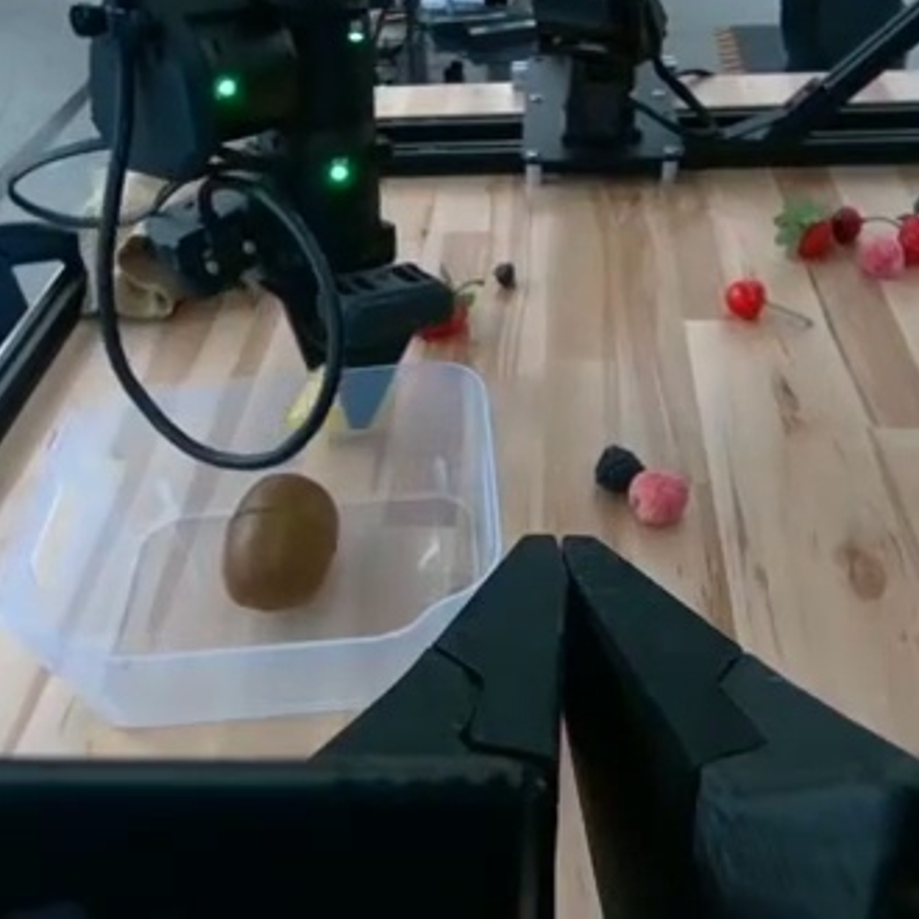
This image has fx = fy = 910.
(1) To place a caption next to the brown kiwi at (279,536) inside the gap between the brown kiwi at (279,536) and the gripper, should it sit to the left or right of the brown kiwi at (279,536)?
Solution: right
(2) Between the berry at (661,497) and the brown kiwi at (279,536), which has the smaller pixel column number, counting from the image's left edge: the berry at (661,497) or the brown kiwi at (279,536)?
Solution: the brown kiwi
(3) To line up the gripper with the berry at (661,497), which way, left or right, should the gripper be moved in the camera's view?
Solution: right
